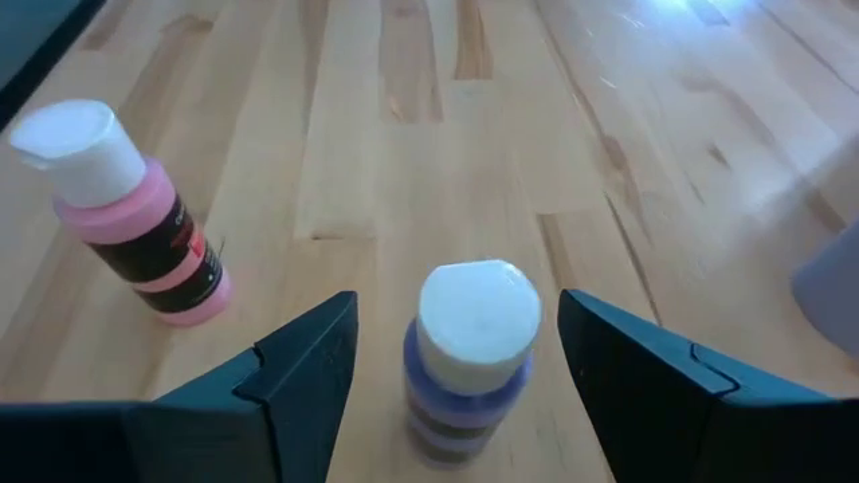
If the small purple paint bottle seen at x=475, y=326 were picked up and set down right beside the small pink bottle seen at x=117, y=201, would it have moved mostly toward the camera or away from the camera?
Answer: away from the camera
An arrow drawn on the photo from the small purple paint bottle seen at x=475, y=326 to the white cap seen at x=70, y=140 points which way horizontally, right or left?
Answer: left
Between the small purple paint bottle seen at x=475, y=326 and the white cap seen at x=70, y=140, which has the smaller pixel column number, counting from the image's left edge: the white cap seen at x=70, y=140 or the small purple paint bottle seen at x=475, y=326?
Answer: the white cap
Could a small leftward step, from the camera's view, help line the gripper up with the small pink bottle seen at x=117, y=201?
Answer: yes
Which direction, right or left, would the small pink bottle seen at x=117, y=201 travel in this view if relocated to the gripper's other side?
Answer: right
